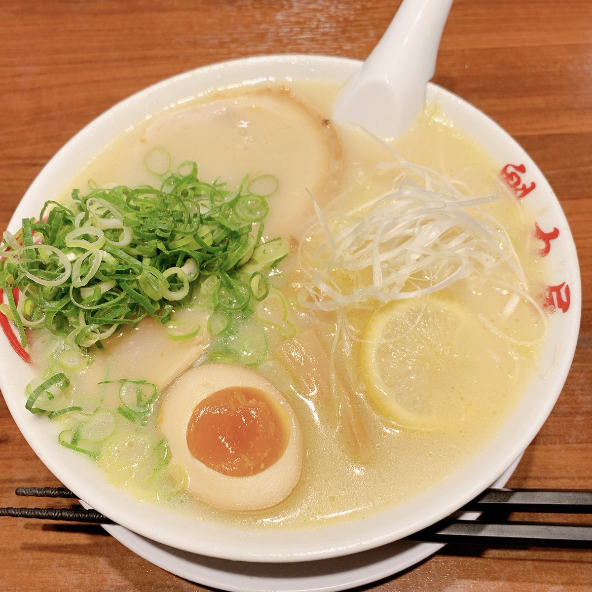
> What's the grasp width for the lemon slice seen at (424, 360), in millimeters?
Something like 47 mm.
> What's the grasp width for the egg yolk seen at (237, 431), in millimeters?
Something like 34 mm.
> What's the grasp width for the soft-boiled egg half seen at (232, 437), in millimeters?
Something like 41 mm.
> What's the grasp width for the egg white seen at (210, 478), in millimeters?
Something like 42 mm.
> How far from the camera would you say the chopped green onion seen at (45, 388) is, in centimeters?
Somewhere near 23.4 cm.
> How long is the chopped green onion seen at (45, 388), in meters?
Best guess, 0.018 m.
